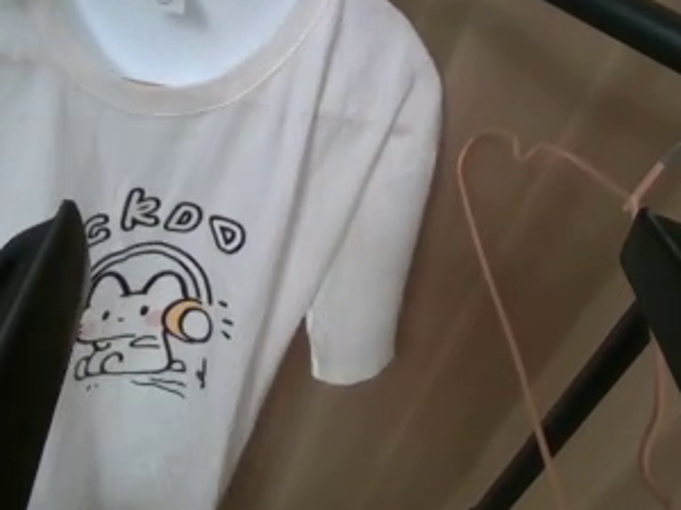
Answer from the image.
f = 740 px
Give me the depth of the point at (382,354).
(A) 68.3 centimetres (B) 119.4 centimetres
(A) 68.3 centimetres
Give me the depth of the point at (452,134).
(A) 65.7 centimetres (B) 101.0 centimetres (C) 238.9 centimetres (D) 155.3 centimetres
(A) 65.7 centimetres
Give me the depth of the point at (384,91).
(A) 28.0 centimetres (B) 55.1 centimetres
(B) 55.1 centimetres
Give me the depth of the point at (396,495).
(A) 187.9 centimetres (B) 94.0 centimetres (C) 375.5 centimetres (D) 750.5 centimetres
(B) 94.0 centimetres
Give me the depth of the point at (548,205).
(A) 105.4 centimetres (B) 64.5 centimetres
(B) 64.5 centimetres
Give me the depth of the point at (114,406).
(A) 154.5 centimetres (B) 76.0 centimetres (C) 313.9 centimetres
(B) 76.0 centimetres
